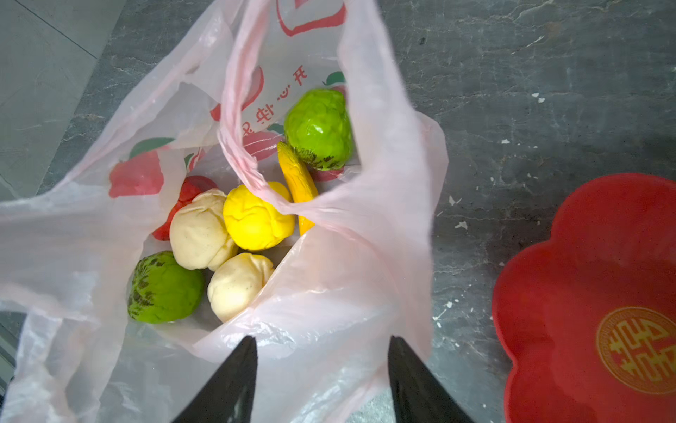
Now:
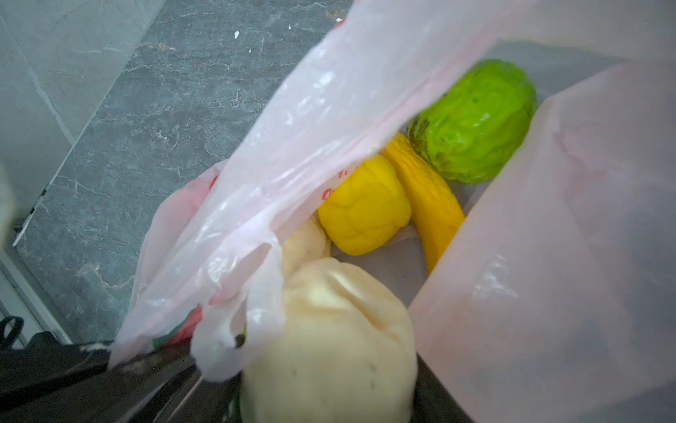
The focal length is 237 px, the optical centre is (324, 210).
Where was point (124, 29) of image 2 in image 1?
[60, 102]
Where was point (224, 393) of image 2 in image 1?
on the gripper
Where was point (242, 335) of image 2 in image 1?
moved
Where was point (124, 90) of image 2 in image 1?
[65, 157]
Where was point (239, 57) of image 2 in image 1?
hidden
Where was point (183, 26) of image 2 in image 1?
[107, 96]
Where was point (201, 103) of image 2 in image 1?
hidden
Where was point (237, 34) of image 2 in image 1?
hidden
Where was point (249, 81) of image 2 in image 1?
hidden
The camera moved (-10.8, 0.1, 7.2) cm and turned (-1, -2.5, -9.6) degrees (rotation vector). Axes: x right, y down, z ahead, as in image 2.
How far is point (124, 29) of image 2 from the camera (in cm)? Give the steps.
Same point in image 1: (60, 102)
Lens distortion: small, but non-square pixels can throw off triangulation
Depth ≈ 38.7 cm
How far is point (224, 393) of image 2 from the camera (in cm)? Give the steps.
Same point in image 1: it moves with the camera, so can't triangulate
Depth ≈ 6.6 cm
